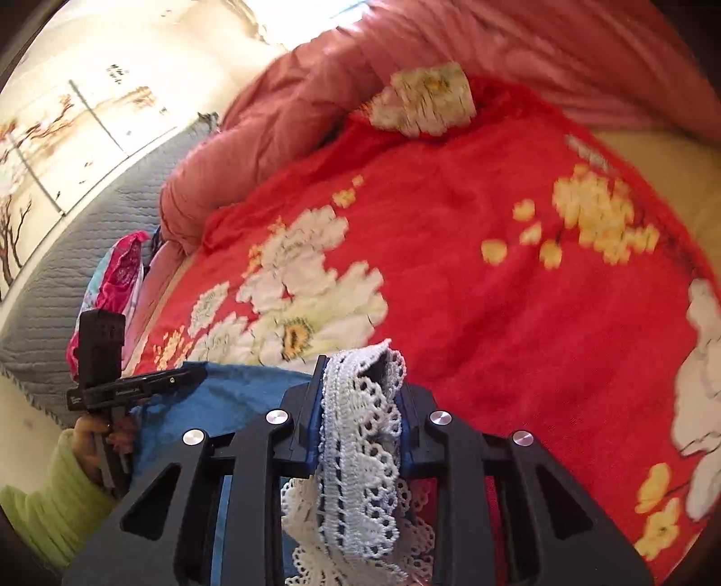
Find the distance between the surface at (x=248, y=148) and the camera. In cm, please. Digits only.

51.0

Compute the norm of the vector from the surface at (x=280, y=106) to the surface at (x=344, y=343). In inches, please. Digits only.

21.5

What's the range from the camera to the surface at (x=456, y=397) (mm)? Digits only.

119

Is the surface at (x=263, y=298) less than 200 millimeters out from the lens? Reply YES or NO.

NO

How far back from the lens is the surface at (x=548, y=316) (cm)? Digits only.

11.2

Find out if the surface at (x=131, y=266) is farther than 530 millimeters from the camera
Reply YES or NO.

YES

